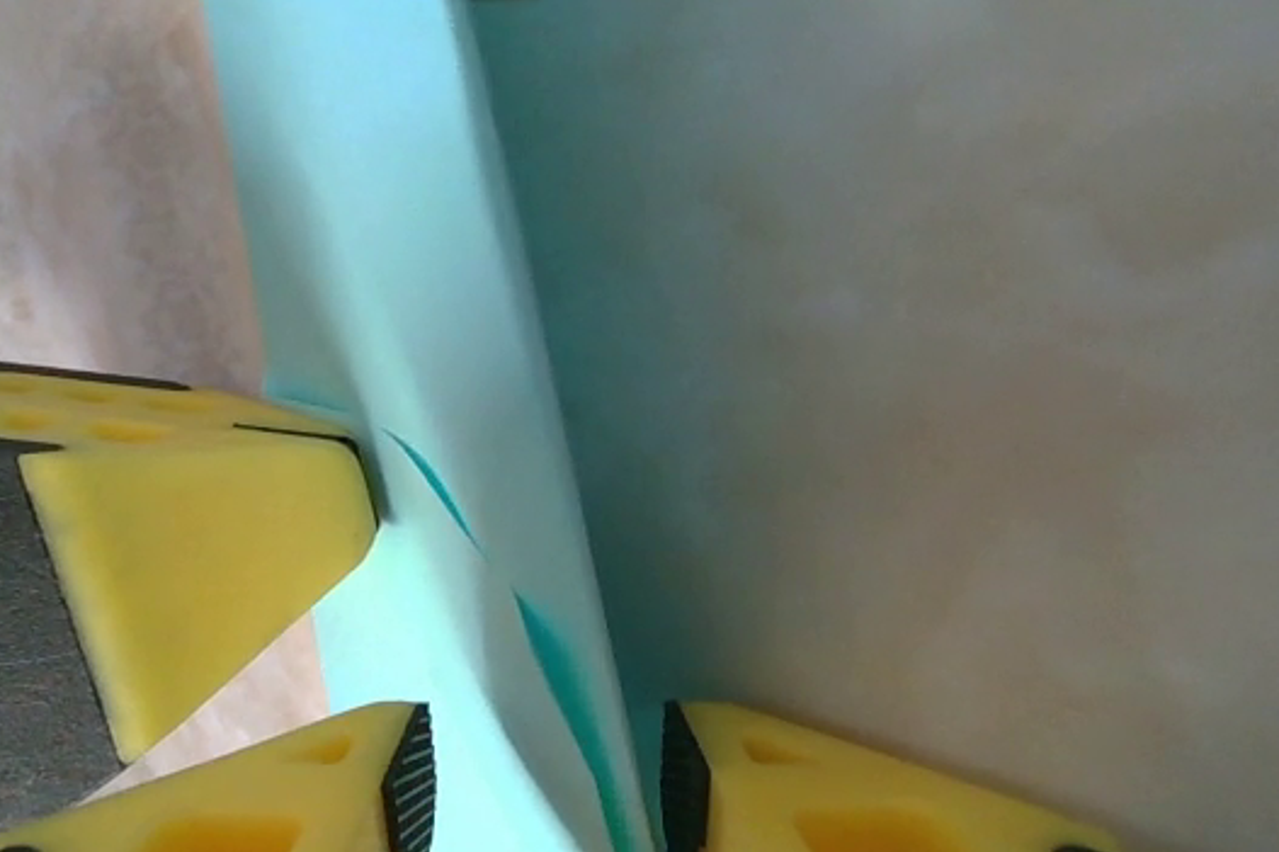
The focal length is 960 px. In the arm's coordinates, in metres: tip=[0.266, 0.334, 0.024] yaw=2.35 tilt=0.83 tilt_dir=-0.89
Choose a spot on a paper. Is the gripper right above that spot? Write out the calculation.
Paper: pixel (374, 231)
Where the gripper would land: (601, 713)
Error right in the picture ~ -0.040 m
Error up in the picture ~ 0.044 m
Picture right, in the arm's axes = (cos(yaw), sin(yaw)) = (cos(2.35), sin(2.35)) = (-0.703, 0.711)
Picture up, in the arm's axes = (-sin(yaw), cos(yaw)) = (-0.711, -0.703)
Move = error right * picture right + error up * picture up = -0.040 * (-0.703, 0.711) + 0.044 * (-0.711, -0.703) = (-0.003, -0.059) m
New position = tip + move = (0.266, 0.334) + (-0.003, -0.059) = (0.263, 0.275) m
Distance to move = sqrt((-0.003)**2 + (-0.059)**2) = 0.059 m
Lined up (within 0.02 m)? 0.059 >= 0.02, so no
